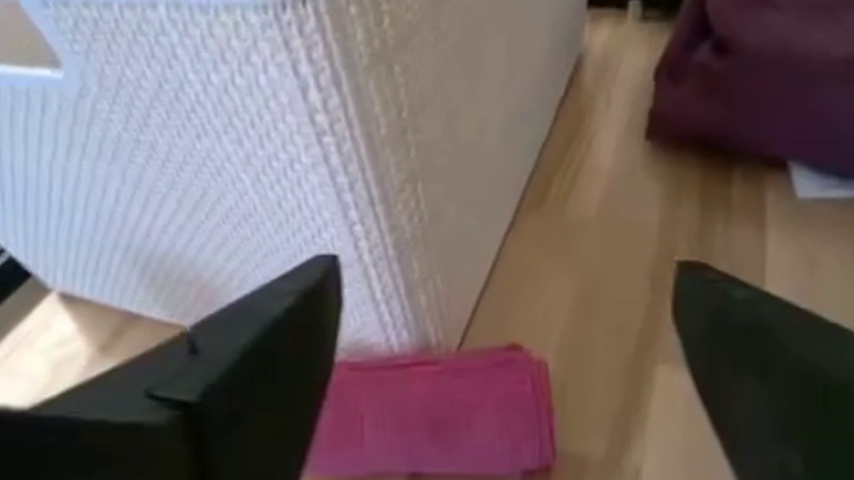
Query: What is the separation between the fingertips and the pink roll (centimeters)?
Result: 14.6cm
